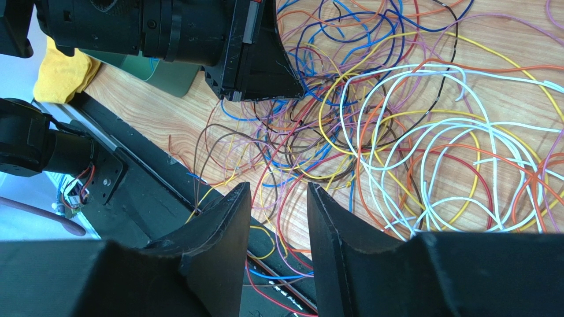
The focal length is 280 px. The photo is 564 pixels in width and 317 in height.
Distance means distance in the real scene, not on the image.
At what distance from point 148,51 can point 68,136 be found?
31.5 centimetres

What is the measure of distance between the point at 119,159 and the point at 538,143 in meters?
0.47

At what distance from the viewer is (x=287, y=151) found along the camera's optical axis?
0.30 meters

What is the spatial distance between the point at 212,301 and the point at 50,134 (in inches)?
17.66

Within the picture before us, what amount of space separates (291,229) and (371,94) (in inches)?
5.87

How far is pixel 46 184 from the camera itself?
52.1 cm

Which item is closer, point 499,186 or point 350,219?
point 350,219

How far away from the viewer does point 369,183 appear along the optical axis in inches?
9.80

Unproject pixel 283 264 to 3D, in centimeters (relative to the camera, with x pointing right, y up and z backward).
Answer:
(0.5, -10.4, -27.6)

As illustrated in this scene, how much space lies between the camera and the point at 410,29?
0.878 ft

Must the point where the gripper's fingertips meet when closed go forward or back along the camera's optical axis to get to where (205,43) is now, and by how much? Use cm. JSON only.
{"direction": "forward", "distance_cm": 5.4}

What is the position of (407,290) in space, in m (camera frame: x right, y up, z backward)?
(0.018, -0.018, -0.039)

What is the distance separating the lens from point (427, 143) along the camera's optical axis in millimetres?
239

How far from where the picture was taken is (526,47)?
0.727 ft

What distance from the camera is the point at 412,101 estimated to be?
0.25m

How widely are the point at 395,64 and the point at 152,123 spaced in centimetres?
33.4

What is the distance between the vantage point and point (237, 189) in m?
0.13

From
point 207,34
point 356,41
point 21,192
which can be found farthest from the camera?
point 21,192

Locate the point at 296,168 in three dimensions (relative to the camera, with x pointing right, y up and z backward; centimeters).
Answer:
(1.8, -1.1, -28.9)

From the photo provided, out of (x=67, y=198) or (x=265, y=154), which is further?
(x=67, y=198)

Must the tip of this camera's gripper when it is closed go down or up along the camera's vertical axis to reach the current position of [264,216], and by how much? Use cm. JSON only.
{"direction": "down", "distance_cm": 4.4}

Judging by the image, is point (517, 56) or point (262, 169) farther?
point (262, 169)

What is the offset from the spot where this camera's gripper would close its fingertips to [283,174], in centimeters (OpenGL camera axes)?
(0.5, -0.1, -14.6)

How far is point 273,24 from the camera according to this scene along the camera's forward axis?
0.23 meters

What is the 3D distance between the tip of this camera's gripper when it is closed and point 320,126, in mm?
138

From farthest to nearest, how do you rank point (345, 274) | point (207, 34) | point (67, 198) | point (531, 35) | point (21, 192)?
point (21, 192) > point (67, 198) > point (531, 35) > point (207, 34) > point (345, 274)

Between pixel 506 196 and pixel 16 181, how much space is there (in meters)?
0.80
